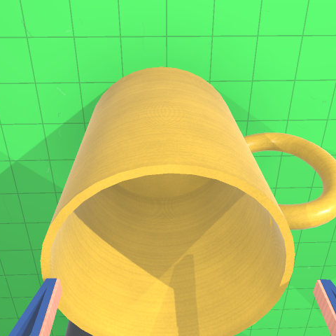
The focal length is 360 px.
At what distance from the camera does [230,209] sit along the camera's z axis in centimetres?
19.6

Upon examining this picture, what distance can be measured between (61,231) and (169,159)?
58mm

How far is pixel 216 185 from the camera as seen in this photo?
0.224 m

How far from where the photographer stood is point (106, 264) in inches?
6.82

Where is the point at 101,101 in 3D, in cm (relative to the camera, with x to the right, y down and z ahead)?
(-3.5, -3.6, 19.6)

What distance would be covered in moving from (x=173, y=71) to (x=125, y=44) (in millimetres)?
29

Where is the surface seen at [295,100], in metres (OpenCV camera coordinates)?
(0.075, -0.040, 0.215)

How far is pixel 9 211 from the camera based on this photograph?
24.7 centimetres

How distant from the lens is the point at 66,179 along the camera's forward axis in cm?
23.6

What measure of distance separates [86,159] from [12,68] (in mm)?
102

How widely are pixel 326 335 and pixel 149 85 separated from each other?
288 millimetres

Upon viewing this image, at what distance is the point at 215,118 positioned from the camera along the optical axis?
0.152 metres

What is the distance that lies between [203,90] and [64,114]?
8.5 cm

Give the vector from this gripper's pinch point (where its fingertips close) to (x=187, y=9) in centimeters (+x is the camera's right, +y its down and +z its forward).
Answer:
(0.3, -12.2, 6.2)

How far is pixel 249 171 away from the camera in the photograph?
0.121 metres

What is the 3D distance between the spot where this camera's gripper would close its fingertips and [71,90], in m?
0.133

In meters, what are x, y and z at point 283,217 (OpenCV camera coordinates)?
(0.037, 0.016, 0.118)

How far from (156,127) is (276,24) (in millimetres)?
108

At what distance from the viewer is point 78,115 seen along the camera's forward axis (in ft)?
0.705

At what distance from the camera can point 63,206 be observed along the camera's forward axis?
0.374 feet
